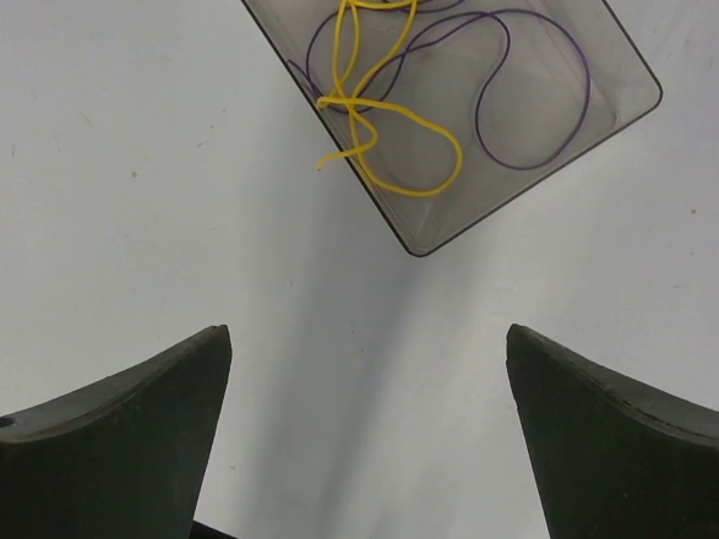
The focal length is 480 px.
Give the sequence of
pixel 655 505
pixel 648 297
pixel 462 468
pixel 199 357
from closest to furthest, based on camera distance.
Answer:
pixel 655 505
pixel 199 357
pixel 648 297
pixel 462 468

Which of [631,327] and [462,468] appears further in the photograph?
[462,468]

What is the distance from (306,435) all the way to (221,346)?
0.24 metres

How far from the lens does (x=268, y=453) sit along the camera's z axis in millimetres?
365

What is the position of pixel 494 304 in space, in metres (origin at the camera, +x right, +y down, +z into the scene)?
(0.093, 0.024, 0.329)

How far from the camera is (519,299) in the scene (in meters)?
0.33

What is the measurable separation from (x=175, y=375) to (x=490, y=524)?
1.036 feet

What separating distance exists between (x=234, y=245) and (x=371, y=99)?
0.469 feet

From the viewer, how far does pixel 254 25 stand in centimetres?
34.1

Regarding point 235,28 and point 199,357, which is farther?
point 235,28

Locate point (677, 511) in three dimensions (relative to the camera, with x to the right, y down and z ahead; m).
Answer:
(0.045, 0.034, 0.065)

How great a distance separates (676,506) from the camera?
6.5 centimetres

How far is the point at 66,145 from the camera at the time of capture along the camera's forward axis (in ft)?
1.22

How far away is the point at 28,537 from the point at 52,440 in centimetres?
1.3

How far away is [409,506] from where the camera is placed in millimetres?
350

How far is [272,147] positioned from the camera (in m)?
0.34

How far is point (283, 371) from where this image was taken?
358 mm

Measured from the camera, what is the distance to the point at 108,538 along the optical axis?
82 millimetres

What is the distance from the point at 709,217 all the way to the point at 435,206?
6.97 inches

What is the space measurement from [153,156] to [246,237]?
0.09 m

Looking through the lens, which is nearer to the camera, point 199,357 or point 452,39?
point 199,357

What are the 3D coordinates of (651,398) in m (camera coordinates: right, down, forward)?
(0.054, 0.024, 0.086)

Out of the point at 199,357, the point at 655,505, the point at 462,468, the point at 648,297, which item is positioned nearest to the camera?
the point at 655,505
